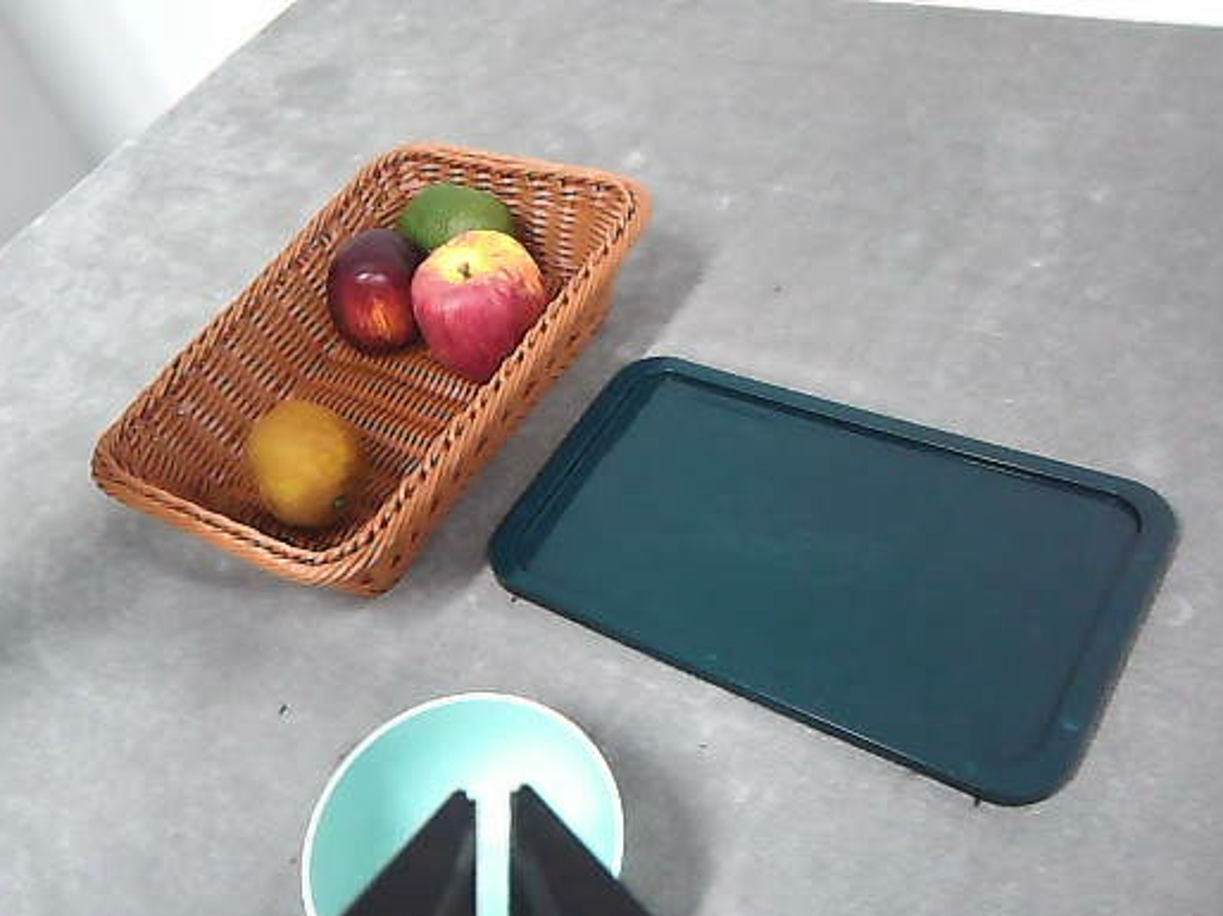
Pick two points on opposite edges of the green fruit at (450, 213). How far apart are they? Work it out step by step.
Actual size ~ 6.4 cm
Edges: (395, 225), (503, 203)
Size in pixels = sqrt((503 - 395)**2 + (225 - 203)**2) = 110 px
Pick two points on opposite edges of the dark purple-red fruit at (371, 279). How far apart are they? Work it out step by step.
Actual size ~ 6.7 cm
Edges: (369, 351), (373, 229)
Size in pixels = sqrt((373 - 369)**2 + (351 - 229)**2) = 122 px
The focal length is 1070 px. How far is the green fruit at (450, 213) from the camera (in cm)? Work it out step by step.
Distance from the camera = focal length * actual size / size in pixels = 1070 * 6.4 / 110 = 62.3 cm
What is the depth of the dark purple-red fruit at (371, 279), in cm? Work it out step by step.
Distance from the camera = focal length * actual size / size in pixels = 1070 * 6.7 / 122 = 58.8 cm
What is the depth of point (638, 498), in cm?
53.0
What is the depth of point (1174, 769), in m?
0.396
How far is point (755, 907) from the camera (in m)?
0.403
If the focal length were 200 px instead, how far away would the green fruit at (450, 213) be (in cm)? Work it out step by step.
Distance from the camera = focal length * actual size / size in pixels = 200 * 6.4 / 110 = 11.6 cm
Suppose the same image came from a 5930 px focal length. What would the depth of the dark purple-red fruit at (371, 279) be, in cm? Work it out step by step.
Distance from the camera = focal length * actual size / size in pixels = 5930 * 6.7 / 122 = 325.7 cm
